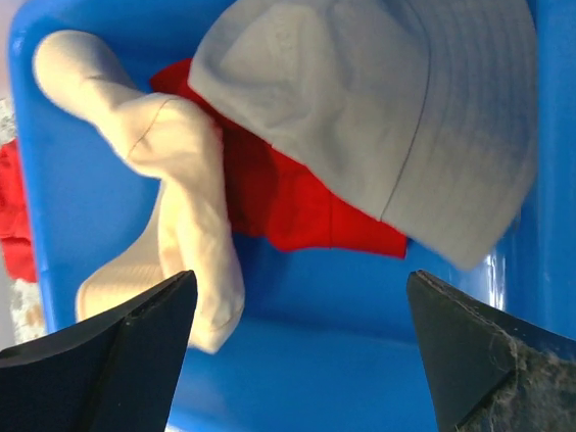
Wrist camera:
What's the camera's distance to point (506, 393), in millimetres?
approximately 76 millimetres

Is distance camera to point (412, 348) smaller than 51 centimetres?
yes

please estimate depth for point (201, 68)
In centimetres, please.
approximately 23.6 centimetres

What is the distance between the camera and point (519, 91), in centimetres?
approximately 17.3 centimetres

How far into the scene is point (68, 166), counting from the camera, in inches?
approximately 14.0 inches

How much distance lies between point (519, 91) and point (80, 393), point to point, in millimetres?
approximately 194 millimetres

